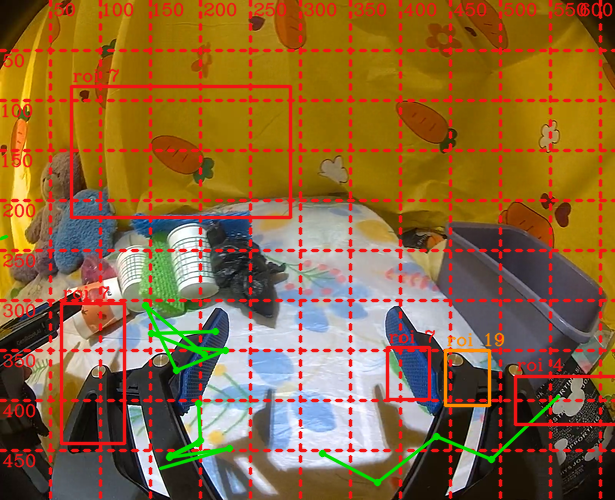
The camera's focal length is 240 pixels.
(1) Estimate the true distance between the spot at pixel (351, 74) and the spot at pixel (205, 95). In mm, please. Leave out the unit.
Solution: 305
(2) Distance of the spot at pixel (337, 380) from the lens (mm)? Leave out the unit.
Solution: 183
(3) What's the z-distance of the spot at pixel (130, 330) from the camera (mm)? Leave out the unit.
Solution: 225
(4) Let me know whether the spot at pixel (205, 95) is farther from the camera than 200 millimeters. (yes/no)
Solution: yes
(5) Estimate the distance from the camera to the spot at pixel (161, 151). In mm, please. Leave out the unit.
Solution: 429
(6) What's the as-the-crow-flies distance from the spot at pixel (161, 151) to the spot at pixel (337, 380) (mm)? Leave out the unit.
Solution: 547
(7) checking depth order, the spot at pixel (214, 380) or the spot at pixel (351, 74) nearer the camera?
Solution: spot at pixel (214, 380)
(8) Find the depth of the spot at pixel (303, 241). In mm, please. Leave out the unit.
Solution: 369
